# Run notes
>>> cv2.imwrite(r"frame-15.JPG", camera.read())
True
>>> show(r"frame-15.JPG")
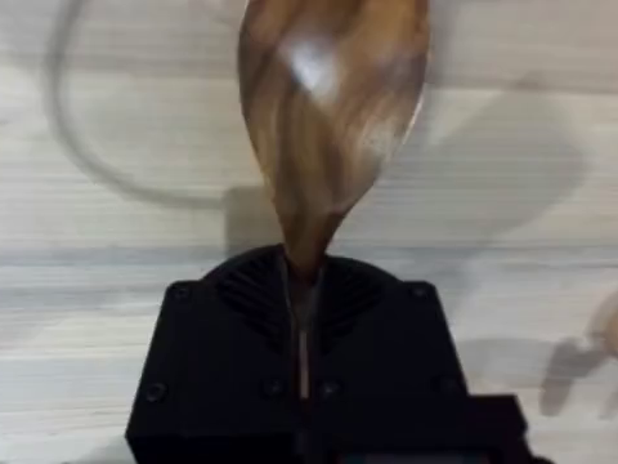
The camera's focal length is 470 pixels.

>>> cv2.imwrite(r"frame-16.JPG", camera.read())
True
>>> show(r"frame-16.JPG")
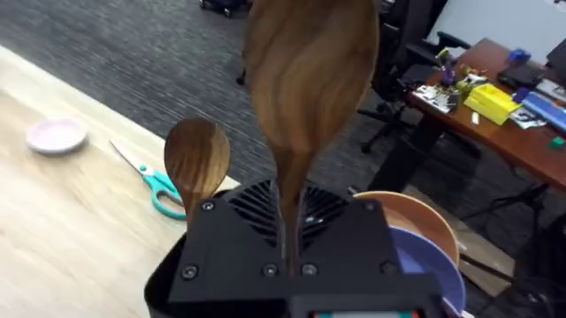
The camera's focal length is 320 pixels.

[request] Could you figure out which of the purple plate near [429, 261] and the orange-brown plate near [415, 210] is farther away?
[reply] the orange-brown plate
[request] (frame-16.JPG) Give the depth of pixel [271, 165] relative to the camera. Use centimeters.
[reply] 197.4 cm
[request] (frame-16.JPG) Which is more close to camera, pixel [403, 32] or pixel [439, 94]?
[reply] pixel [439, 94]
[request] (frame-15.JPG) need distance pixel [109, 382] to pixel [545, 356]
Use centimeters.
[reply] 25.5 cm
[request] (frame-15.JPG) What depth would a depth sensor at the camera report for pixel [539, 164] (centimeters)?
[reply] 22.6 cm
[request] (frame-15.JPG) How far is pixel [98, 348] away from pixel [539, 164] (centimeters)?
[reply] 23.6 cm
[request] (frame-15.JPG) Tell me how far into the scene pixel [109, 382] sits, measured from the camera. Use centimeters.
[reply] 25.2 cm
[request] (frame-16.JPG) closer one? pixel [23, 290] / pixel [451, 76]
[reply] pixel [23, 290]
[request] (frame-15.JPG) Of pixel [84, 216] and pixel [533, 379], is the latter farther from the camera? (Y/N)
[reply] Y
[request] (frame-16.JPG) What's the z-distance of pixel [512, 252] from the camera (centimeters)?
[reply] 195.5 cm
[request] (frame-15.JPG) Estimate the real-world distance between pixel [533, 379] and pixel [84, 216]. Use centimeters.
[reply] 27.8 cm
